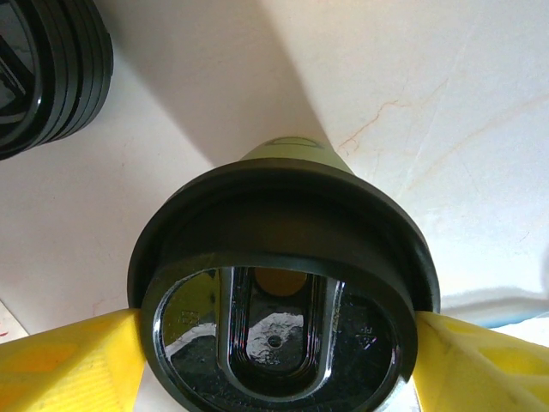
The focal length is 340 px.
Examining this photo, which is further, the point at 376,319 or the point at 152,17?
the point at 152,17

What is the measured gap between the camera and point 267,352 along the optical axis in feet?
0.285

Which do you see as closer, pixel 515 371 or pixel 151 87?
pixel 515 371

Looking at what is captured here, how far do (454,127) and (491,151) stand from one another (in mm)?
25

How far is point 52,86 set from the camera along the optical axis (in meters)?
0.129

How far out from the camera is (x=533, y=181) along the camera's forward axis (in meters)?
0.181

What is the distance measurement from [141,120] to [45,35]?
7.0 cm

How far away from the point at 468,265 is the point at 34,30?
0.797 feet

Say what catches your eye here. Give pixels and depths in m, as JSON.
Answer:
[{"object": "black lid", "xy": [274, 258], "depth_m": 0.066}]

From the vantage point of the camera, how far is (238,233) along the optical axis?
71mm

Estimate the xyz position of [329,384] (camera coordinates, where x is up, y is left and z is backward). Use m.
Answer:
(-0.046, -0.015, -0.086)

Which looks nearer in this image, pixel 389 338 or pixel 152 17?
pixel 389 338

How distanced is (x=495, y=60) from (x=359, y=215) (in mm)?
138

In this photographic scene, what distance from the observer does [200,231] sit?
76 mm

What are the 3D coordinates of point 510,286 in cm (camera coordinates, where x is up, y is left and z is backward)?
(-5.0, -14.8, -20.7)

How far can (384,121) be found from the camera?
0.176m

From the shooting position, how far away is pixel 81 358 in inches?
2.56

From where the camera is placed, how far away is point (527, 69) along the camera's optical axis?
161 millimetres
